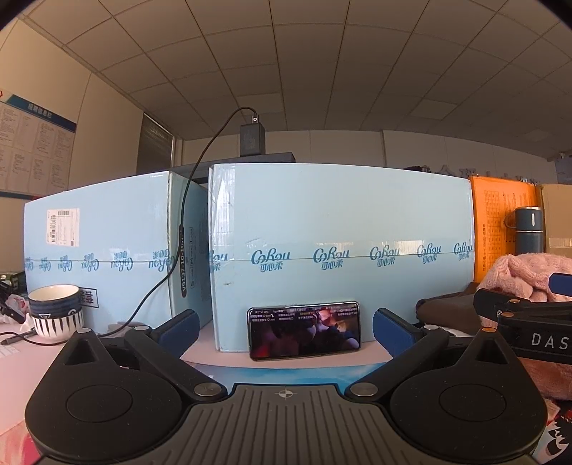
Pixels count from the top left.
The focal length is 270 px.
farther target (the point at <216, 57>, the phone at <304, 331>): the point at <216, 57>
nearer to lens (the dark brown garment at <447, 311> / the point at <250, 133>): the dark brown garment at <447, 311>
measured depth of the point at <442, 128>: 3.6 meters
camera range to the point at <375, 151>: 4.0 meters
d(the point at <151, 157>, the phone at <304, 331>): 3.8 meters
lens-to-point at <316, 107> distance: 3.3 meters
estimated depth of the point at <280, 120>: 3.7 meters
